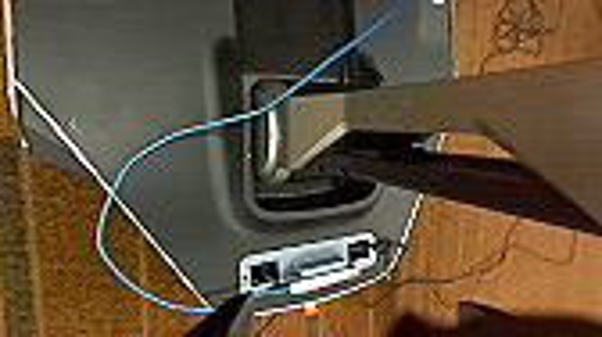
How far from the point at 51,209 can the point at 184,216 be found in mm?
381

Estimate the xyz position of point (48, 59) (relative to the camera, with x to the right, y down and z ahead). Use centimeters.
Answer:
(-25.1, -10.9, 32.3)

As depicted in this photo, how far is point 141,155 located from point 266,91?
154 mm

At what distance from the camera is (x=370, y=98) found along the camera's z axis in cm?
23.9

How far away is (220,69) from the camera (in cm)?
38.9

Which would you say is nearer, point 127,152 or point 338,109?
point 338,109

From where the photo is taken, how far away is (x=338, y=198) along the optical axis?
1.569ft

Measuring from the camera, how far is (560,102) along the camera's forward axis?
135 mm

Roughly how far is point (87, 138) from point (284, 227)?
25.0 centimetres

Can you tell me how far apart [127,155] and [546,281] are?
1.799m

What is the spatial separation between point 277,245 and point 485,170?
302mm

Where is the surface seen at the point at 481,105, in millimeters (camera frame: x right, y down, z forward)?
(92, -32, 165)

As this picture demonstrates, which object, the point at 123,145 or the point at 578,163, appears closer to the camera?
the point at 578,163

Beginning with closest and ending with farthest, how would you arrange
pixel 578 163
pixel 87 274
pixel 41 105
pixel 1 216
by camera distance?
pixel 578 163, pixel 41 105, pixel 1 216, pixel 87 274

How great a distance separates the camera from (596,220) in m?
0.132

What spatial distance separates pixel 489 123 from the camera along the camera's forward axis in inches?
6.40

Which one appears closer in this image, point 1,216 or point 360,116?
point 360,116

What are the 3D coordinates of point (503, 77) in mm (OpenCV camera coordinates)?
(97, -44, 155)

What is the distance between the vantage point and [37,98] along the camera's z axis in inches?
12.62

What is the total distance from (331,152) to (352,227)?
0.719 feet

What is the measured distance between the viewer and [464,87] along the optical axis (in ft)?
0.570

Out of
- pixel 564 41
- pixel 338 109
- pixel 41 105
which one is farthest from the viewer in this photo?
pixel 564 41

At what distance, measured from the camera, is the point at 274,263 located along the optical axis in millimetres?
433
